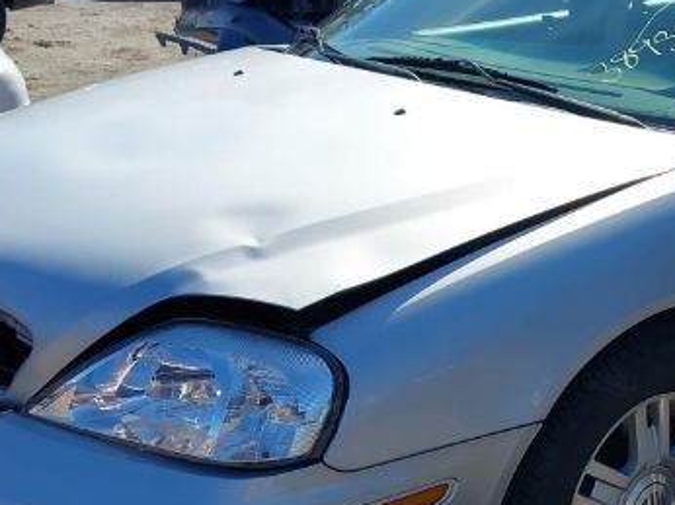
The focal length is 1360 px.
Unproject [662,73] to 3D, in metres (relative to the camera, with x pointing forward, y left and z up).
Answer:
(3.13, -0.76, 0.42)

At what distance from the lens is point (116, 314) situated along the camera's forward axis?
241 cm

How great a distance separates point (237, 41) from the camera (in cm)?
771

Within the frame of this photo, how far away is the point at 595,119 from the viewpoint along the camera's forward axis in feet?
9.73

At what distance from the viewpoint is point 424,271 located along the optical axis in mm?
2410

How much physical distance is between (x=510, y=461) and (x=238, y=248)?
62 centimetres

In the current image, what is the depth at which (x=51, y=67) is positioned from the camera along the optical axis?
10011mm

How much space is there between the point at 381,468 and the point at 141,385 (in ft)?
1.42

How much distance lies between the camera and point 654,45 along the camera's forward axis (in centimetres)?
321

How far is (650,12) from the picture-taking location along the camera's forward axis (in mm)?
3296

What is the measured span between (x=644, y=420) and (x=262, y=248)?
83cm

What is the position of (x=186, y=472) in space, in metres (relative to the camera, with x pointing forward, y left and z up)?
(2.28, 0.24, -0.36)

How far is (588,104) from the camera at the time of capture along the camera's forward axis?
3.04 m

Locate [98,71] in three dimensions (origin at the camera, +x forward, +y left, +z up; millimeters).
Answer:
(9883, 1652, 1270)

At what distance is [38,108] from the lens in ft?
11.6
